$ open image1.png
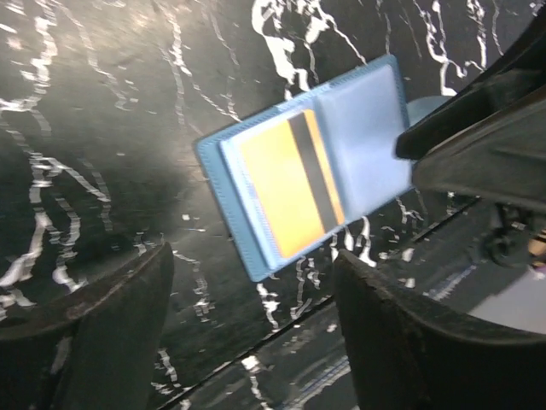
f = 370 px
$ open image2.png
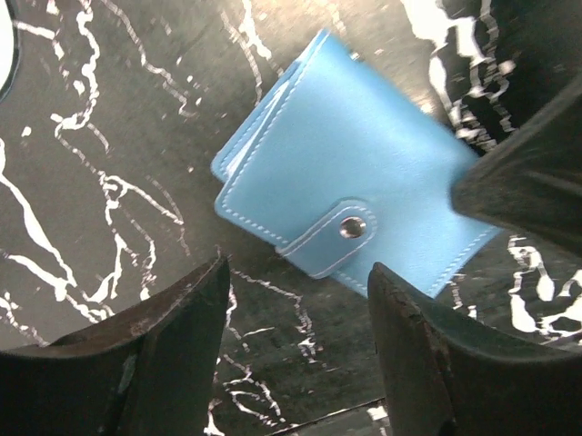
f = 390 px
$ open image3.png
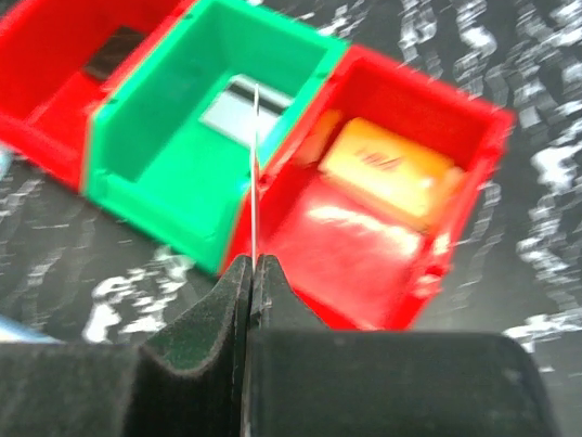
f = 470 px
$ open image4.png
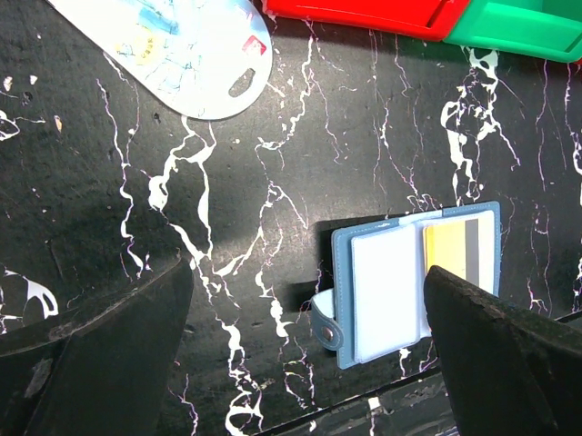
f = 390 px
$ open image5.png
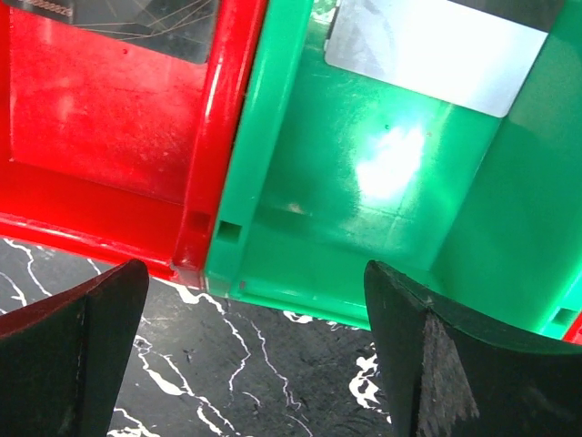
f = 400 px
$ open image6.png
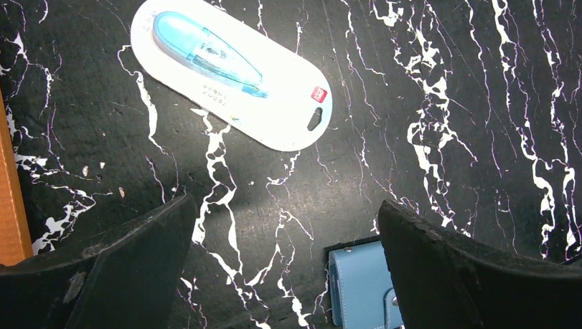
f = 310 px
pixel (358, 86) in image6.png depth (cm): 28.1
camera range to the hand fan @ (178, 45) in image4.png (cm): 23.0
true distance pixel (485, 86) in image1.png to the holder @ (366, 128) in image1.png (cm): 8.1
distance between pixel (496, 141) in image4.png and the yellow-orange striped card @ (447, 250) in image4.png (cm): 10.0
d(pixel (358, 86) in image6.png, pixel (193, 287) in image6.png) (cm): 22.2
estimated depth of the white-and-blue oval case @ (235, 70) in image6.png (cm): 24.7
